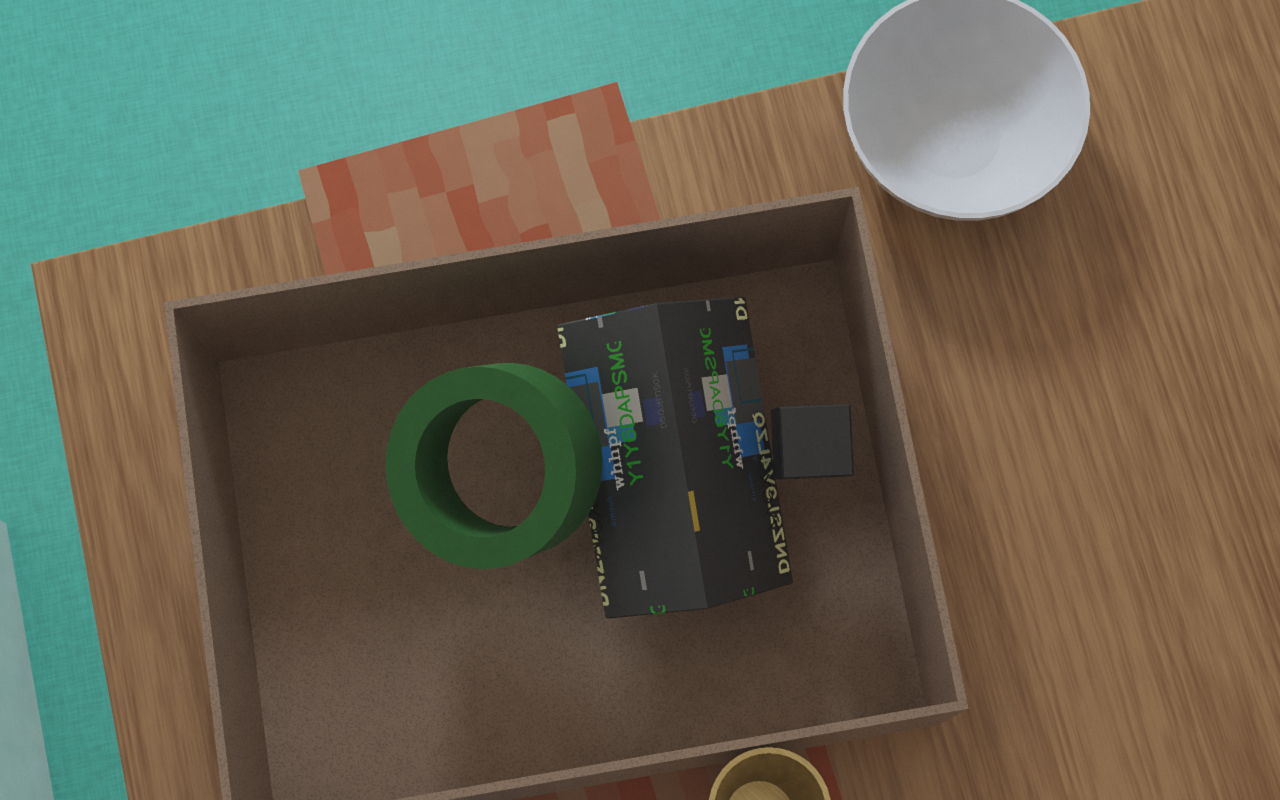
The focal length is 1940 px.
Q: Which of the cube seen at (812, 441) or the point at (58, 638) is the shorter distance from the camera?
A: The cube seen at (812, 441)
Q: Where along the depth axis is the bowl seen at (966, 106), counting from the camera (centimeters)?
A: 124.4 cm
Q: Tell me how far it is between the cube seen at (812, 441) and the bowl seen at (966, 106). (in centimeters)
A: 28.7 cm
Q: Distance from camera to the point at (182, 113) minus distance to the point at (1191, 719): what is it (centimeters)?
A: 81.7 cm
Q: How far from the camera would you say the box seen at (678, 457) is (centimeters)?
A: 105.8 cm
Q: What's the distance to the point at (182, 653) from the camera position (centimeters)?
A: 116.9 cm
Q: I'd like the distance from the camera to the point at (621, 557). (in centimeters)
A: 108.7 cm
